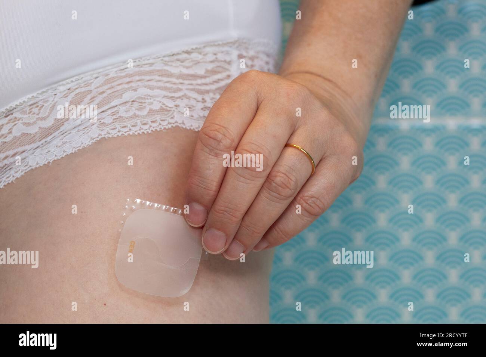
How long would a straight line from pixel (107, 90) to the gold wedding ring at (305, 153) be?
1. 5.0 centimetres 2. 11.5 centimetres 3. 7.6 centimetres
2.
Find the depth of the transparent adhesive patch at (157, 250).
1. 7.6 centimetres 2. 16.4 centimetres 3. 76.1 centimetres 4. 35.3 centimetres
4.
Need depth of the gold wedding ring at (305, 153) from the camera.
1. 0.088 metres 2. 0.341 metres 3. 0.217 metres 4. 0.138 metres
2.
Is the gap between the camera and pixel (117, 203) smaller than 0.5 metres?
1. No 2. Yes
2.
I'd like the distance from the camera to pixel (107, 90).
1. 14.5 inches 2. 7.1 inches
1.
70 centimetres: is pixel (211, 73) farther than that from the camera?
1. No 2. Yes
1.
